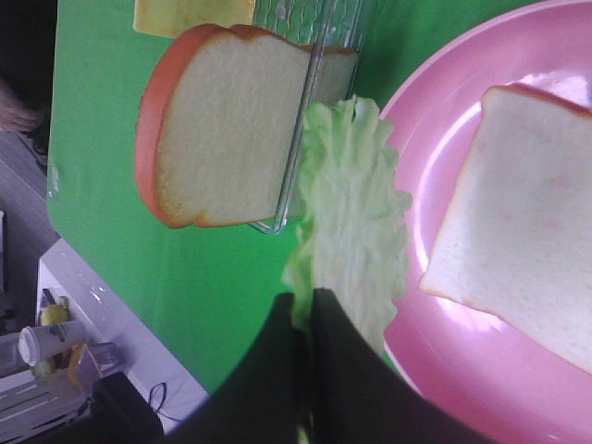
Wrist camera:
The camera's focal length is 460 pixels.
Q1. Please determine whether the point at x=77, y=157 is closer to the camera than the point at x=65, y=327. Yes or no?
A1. yes

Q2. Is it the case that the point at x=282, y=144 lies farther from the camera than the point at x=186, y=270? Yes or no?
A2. no

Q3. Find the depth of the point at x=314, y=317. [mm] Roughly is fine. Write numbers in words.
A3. one hundred three millimetres

